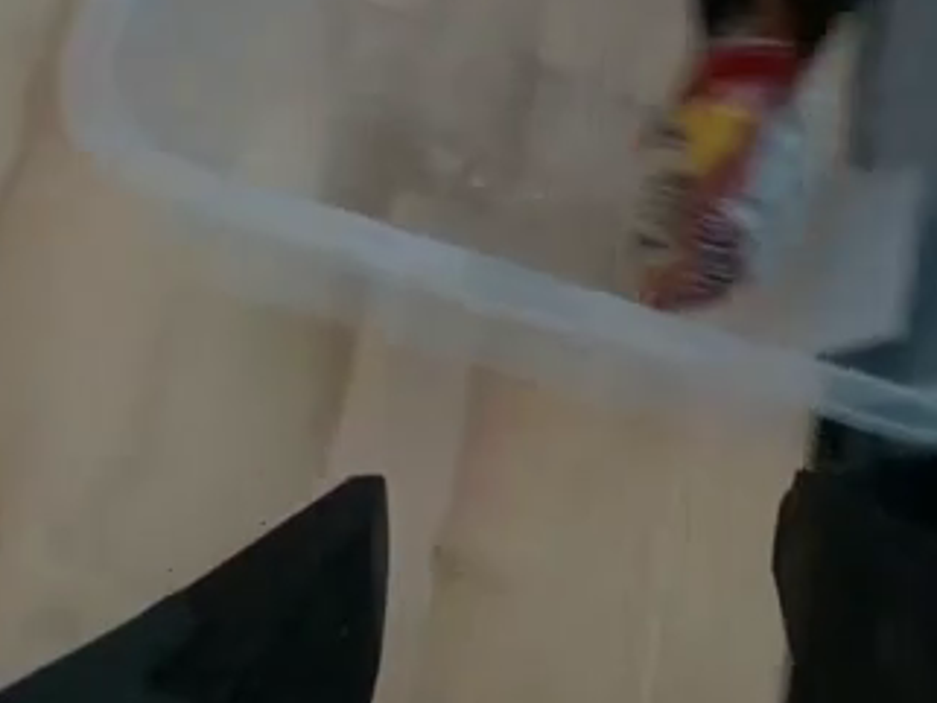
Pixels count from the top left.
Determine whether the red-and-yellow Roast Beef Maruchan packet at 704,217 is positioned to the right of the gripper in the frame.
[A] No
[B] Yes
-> B
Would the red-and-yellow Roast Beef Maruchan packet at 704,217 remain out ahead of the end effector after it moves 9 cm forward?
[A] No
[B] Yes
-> B
